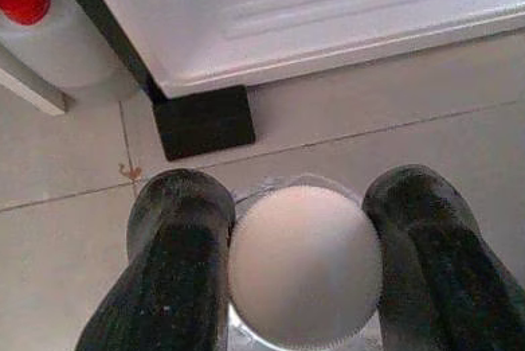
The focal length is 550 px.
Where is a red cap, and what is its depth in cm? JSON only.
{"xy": [31, 7], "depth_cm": 43.7}
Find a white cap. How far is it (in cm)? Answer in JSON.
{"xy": [305, 266], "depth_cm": 8.9}
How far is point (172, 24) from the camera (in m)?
0.559
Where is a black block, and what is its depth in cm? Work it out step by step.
Location: (206, 120)
Opposite edges: (158, 132), (250, 113)
Apparent size = sqrt((250 - 158)^2 + (132 - 113)^2) = 94 px
Actual size: about 10.8 cm
Distance from the camera = focal length * actual size / apparent size = 550 * 10.8 / 94 = 63.2 cm
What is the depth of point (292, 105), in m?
0.649
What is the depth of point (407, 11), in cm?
58.2
